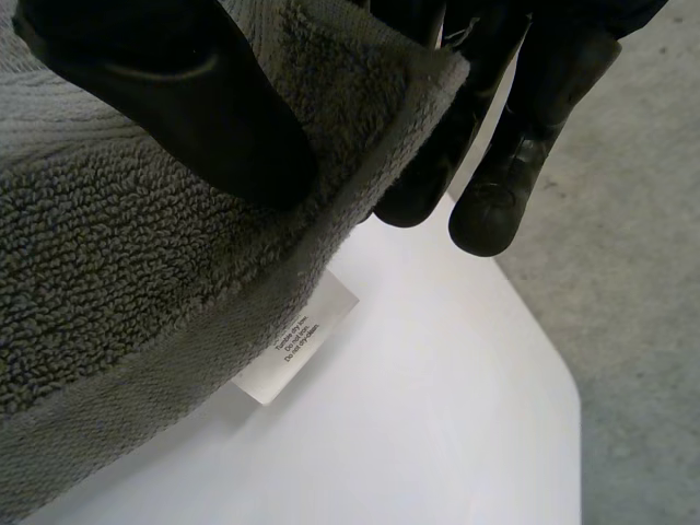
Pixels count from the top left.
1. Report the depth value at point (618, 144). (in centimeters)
46.6cm
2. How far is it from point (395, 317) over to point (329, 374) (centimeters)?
9.6cm
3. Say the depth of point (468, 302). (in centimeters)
43.1cm
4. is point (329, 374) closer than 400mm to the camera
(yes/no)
yes
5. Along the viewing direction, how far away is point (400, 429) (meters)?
0.250m
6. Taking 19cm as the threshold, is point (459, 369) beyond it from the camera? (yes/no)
yes
